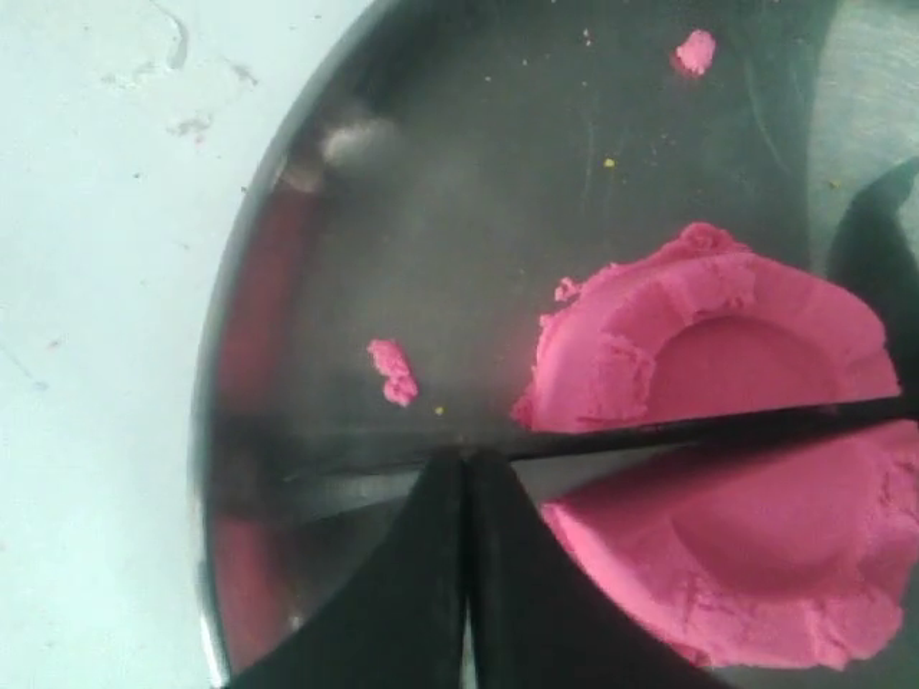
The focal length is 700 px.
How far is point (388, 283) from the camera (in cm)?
15.1
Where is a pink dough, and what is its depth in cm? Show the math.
Position in the image: (399, 388)
Edge pixels: (382, 341), (406, 406)
Size in pixels = sqrt((406 - 382)^2 + (406 - 341)^2) = 69 px
True size ≈ 1.5 cm
Distance from the camera = focal length * true size / size in pixels = 700 * 1.5 / 69 = 15.2 cm
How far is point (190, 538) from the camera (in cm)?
14.2
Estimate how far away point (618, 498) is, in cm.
13.5
